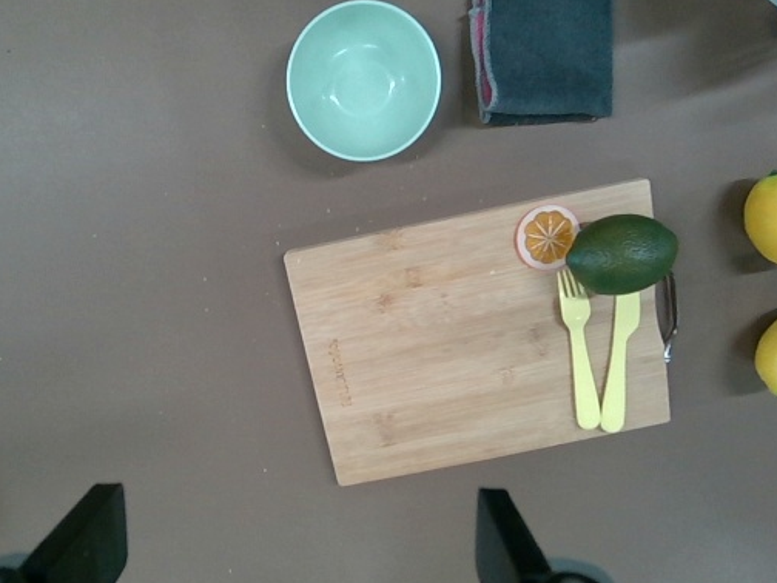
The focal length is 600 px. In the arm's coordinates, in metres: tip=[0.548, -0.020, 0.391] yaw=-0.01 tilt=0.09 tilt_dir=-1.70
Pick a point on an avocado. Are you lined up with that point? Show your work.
Avocado: pixel (622, 253)
Going straight down, the gripper lands at: (334, 265)
Offset right in the image ≈ 0.232 m
Offset up in the image ≈ 0.017 m
Image right, in the arm's axes = (cos(yaw), sin(yaw)) = (cos(-0.01), sin(-0.01)) = (1.000, -0.010)
Image up, in the arm's axes = (-sin(yaw), cos(yaw)) = (0.010, 1.000)
Move = offset right × image right + offset up × image up = 0.232 × (1.000, -0.010) + 0.017 × (0.010, 1.000) = (0.232, 0.015) m
Goal = tip + move = (0.548, -0.020) + (0.232, 0.015) = (0.780, -0.005) m
Length of the move = √(0.232² + 0.015²) = 0.232 m
Lined up (within 0.02 m)? 0.232 ≥ 0.02, so no
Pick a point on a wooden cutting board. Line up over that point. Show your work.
Wooden cutting board: pixel (466, 336)
Going straight down, the gripper lands at: (334, 265)
Offset right in the image ≈ 0.121 m
Offset up in the image ≈ -0.069 m
Image right, in the arm's axes = (cos(yaw), sin(yaw)) = (cos(-0.01), sin(-0.01)) = (1.000, -0.010)
Image up, in the arm's axes = (-sin(yaw), cos(yaw)) = (0.010, 1.000)
Move = offset right × image right + offset up × image up = 0.121 × (1.000, -0.010) + (-0.069) × (0.010, 1.000) = (0.120, -0.070) m
Goal = tip + move = (0.548, -0.020) + (0.120, -0.070) = (0.668, -0.090) m
Length of the move = √(0.120² + (-0.070)²) = 0.139 m
Lined up before moving (within 0.02 m)? 0.139 ≥ 0.02, so no
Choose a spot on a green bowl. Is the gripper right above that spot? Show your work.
Green bowl: pixel (363, 77)
Going straight down, the gripper lands at: (334, 265)
Offset right in the image ≈ 0.027 m
Offset up in the image ≈ 0.160 m
Image right, in the arm's axes = (cos(yaw), sin(yaw)) = (cos(-0.01), sin(-0.01)) = (1.000, -0.010)
Image up, in the arm's axes = (-sin(yaw), cos(yaw)) = (0.010, 1.000)
Move = offset right × image right + offset up × image up = 0.027 × (1.000, -0.010) + 0.160 × (0.010, 1.000) = (0.029, 0.160) m
Goal = tip + move = (0.548, -0.020) + (0.029, 0.160) = (0.577, 0.140) m
Length of the move = √(0.029² + 0.160²) = 0.163 m
Lined up (within 0.02 m)? 0.163 ≥ 0.02, so no
